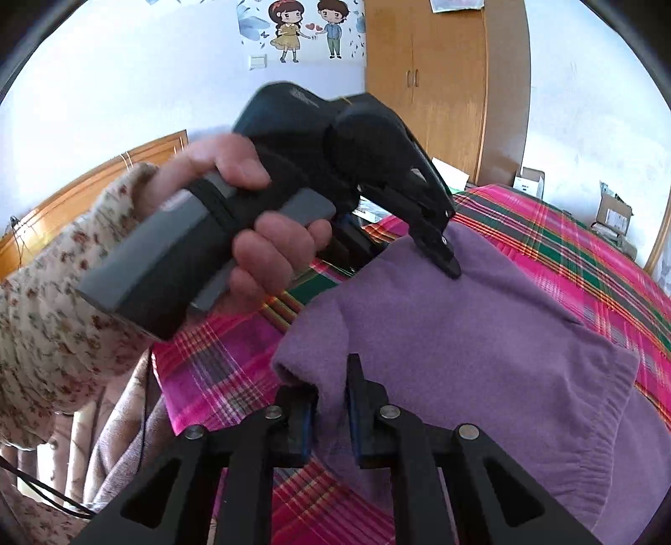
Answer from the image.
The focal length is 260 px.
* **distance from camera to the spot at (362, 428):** 7 centimetres
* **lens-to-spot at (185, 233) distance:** 7 centimetres
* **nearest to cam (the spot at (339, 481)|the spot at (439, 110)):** the spot at (339, 481)
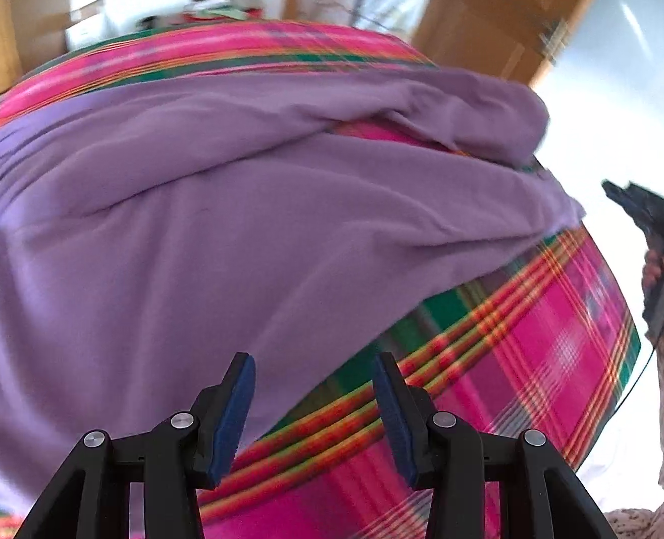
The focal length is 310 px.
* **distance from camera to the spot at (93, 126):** 19 centimetres
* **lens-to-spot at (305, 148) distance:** 23 centimetres
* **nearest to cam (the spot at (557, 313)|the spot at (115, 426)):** the spot at (115, 426)
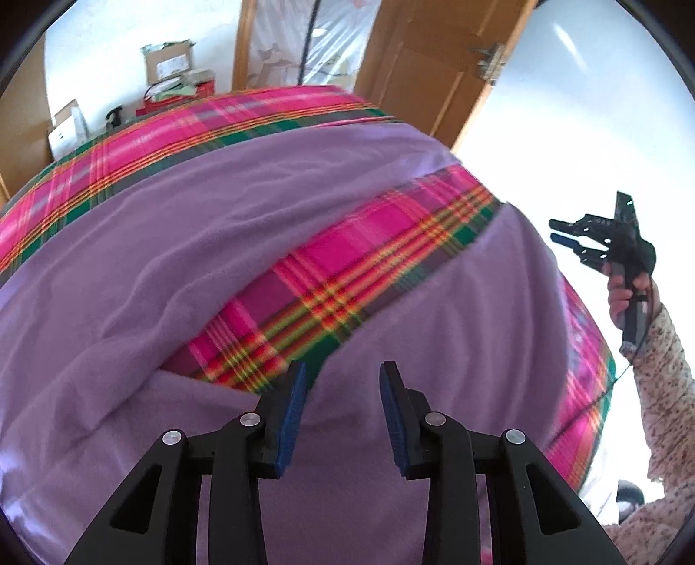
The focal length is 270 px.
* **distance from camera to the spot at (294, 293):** 17 centimetres
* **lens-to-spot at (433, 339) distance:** 17 centimetres
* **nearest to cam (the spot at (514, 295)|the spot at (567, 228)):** the spot at (514, 295)
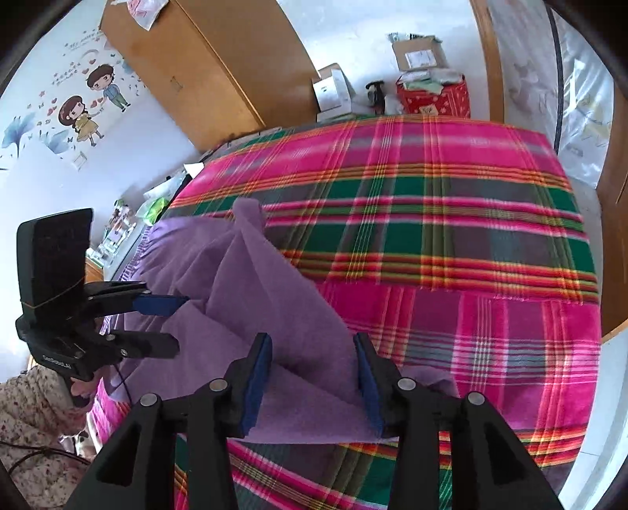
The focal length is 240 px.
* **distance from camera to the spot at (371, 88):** 96 centimetres
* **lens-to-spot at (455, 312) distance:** 15 centimetres
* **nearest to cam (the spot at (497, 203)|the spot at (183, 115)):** the spot at (497, 203)
